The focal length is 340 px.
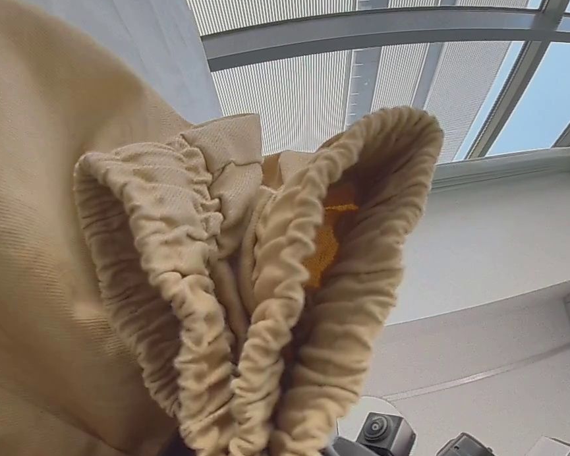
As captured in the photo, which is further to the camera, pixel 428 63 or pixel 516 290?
pixel 516 290

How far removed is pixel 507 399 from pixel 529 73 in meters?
2.385

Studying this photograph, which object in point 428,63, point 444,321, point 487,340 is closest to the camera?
point 428,63

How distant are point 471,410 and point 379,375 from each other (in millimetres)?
841

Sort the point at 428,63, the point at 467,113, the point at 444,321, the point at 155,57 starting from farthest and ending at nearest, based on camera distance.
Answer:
the point at 444,321, the point at 467,113, the point at 428,63, the point at 155,57

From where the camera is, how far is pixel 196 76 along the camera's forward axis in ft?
2.878

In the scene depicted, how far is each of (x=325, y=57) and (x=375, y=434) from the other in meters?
1.417

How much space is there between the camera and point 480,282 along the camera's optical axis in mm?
1987

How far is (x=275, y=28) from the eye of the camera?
1.243 m

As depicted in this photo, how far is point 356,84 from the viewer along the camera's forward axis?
150.1 cm

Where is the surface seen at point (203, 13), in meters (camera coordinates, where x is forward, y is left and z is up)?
(1.145, 0.289, 0.820)

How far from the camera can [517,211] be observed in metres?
2.139

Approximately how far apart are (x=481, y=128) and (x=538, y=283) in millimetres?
1059

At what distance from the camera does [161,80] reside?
51.3 centimetres

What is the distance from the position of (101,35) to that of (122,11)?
4.20 inches

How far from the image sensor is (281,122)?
1.630 meters

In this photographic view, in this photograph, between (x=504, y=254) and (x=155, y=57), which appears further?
(x=504, y=254)

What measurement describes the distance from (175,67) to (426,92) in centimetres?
142.4

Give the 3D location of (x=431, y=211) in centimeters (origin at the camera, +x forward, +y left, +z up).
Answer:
(210.3, -93.1, 10.5)

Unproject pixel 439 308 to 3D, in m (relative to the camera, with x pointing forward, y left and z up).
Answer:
(1.945, -0.927, -0.474)

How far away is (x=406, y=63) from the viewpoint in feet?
4.730

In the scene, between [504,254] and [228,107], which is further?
[504,254]

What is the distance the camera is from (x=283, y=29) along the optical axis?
4.074 feet
